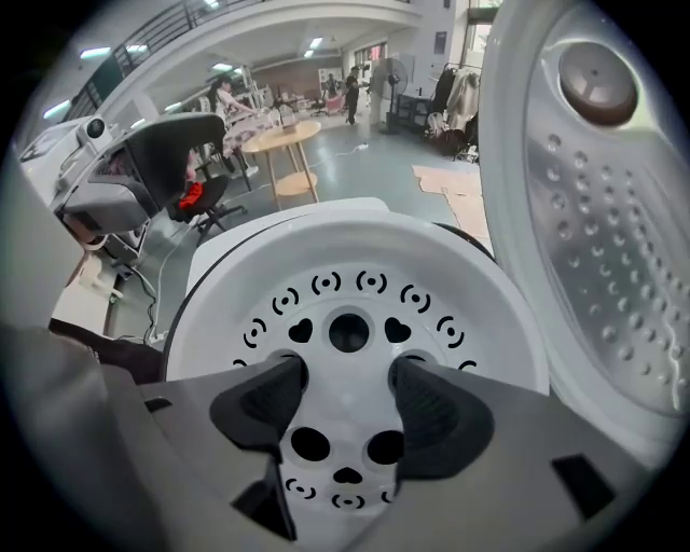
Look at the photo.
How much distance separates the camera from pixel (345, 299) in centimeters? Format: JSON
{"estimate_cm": 10.3}
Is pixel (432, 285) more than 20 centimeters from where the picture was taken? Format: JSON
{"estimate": false}
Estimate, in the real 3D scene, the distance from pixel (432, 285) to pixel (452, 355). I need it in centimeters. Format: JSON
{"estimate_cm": 4.7}
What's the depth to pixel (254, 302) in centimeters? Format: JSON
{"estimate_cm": 10.0}
